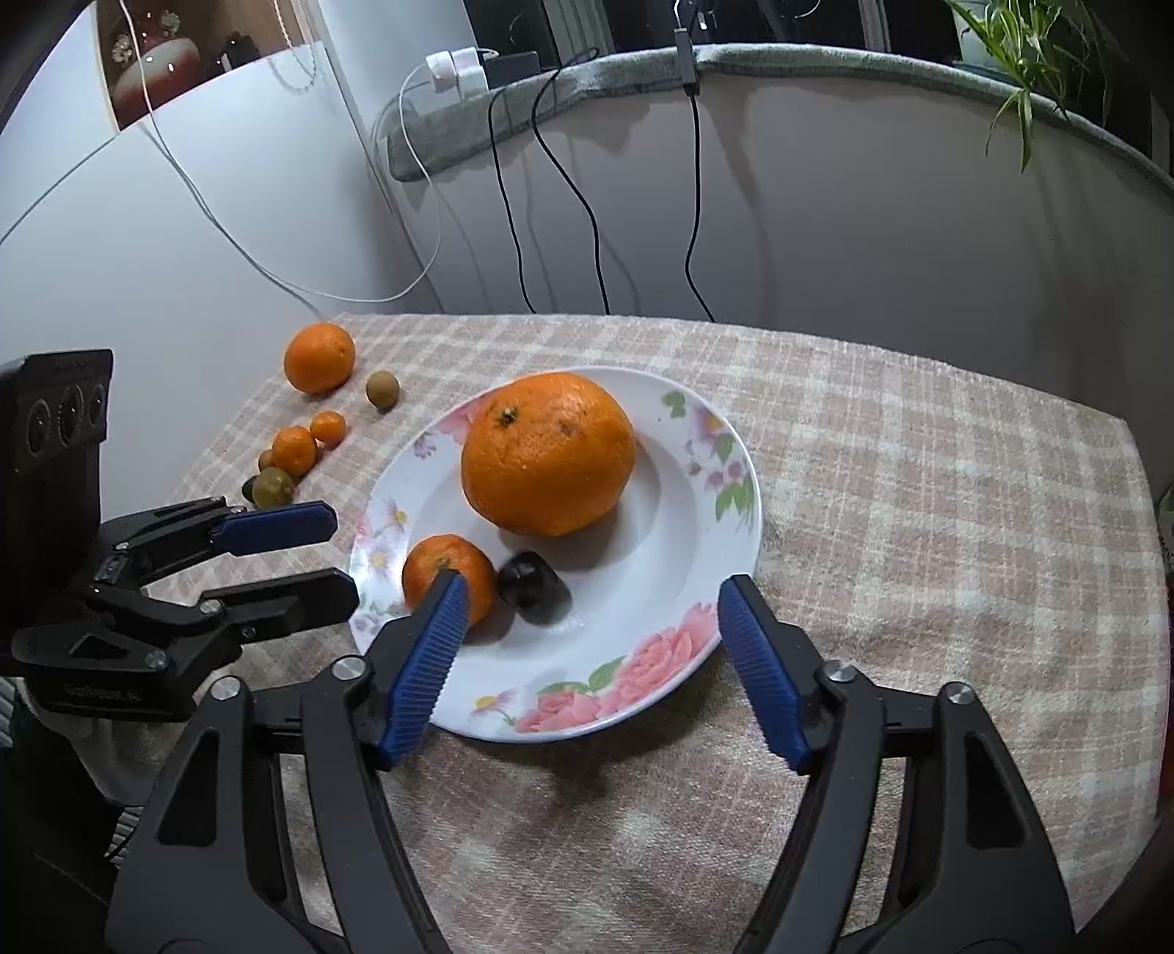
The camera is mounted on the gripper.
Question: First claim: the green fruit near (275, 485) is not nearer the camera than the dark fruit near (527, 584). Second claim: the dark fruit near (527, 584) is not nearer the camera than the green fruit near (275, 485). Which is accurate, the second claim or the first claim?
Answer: the first claim

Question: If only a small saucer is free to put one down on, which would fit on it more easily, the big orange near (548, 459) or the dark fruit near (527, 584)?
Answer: the dark fruit

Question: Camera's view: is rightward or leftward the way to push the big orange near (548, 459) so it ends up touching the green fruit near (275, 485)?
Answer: leftward

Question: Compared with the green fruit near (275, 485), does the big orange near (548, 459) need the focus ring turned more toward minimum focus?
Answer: yes

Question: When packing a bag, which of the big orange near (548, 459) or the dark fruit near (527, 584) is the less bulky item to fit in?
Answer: the dark fruit

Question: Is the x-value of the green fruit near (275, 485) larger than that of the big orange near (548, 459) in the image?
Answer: no

